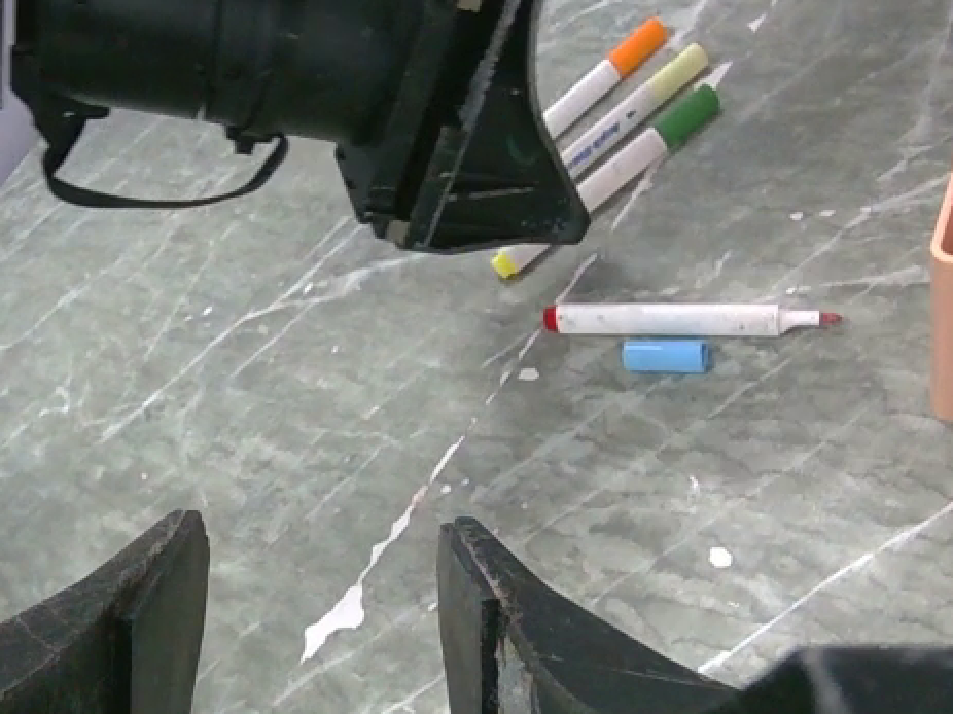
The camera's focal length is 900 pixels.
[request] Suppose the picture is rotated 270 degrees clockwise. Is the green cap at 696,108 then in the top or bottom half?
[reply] Top
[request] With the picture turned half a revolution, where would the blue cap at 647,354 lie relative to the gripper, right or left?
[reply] Left
